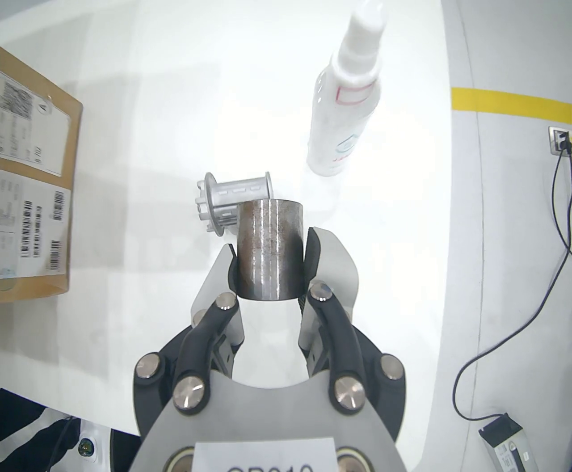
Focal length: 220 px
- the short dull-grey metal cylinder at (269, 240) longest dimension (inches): 2
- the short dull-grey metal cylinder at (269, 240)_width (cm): 3
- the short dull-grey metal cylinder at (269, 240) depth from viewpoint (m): 0.11
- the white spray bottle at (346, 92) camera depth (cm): 11
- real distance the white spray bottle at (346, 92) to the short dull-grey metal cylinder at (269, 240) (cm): 9
